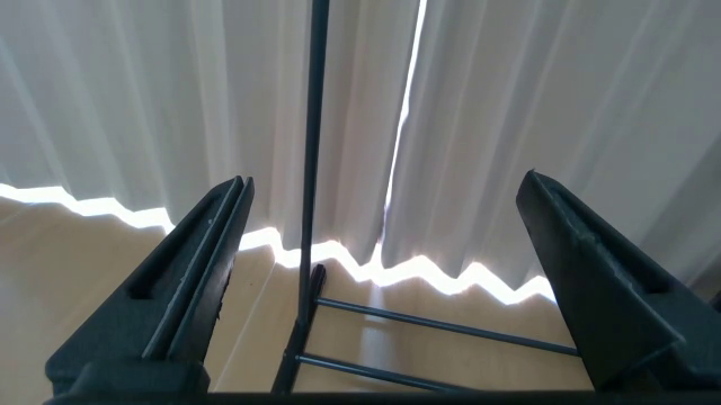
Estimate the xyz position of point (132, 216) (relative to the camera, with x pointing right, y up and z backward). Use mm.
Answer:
(-673, -67, -1110)

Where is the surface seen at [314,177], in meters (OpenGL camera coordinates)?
(-0.065, 0.031, -0.615)

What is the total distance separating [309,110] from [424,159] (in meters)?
0.376

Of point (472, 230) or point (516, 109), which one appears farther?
point (472, 230)

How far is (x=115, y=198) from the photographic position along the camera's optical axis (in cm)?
110.7

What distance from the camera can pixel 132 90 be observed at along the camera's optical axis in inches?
34.11

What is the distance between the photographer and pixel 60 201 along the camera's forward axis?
1152 mm

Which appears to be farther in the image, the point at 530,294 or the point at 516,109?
the point at 530,294

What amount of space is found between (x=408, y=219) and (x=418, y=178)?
0.125 metres

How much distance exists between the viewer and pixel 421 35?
2.237 ft

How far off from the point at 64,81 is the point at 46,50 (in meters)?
0.073

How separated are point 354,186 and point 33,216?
979 mm

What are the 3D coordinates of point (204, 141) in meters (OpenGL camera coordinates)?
(-0.391, 0.142, -0.961)

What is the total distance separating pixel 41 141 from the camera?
1.044m

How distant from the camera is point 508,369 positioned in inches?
32.08

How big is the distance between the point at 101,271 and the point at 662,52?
1347 mm

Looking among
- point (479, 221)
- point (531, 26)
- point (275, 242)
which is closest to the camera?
point (531, 26)

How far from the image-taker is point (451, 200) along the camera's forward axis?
896 mm

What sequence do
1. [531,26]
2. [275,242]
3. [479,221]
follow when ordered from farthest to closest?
[275,242] → [479,221] → [531,26]

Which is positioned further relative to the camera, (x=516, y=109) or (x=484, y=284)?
(x=484, y=284)

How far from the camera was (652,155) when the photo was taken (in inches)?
29.41

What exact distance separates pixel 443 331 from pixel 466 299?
0.133 metres

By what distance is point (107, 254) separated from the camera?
39.48 inches
